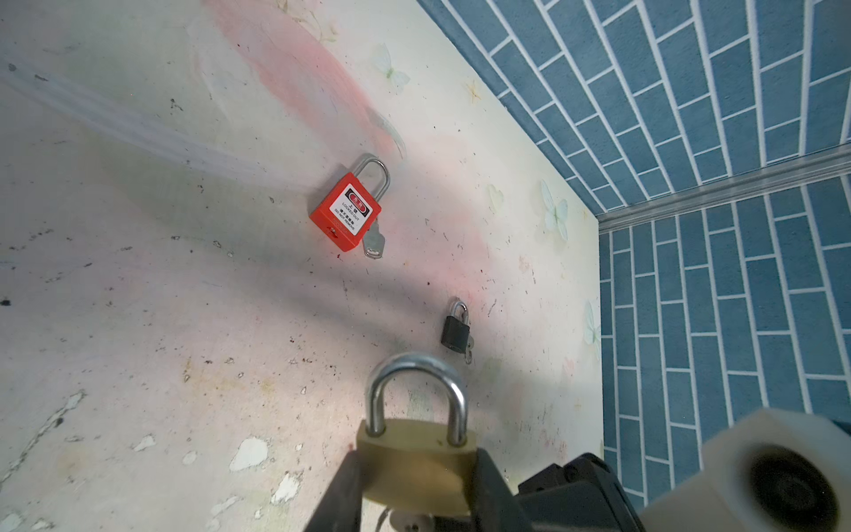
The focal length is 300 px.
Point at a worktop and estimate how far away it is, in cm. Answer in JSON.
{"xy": [138, 322], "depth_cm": 16.5}
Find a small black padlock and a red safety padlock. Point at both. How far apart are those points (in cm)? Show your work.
Small black padlock: at (455, 330), depth ≈ 31.6 cm
Red safety padlock: at (347, 209), depth ≈ 23.5 cm
Offset in the image plane ≈ 13.9 cm
Depth offset = 31.6 - 23.5 = 8.1 cm
Distance = sqrt(offset in the image plane^2 + depth offset^2) = sqrt(13.9^2 + 8.1^2) = 16.1 cm
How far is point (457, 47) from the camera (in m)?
0.423
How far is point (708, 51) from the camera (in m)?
0.383
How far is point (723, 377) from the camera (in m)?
0.514
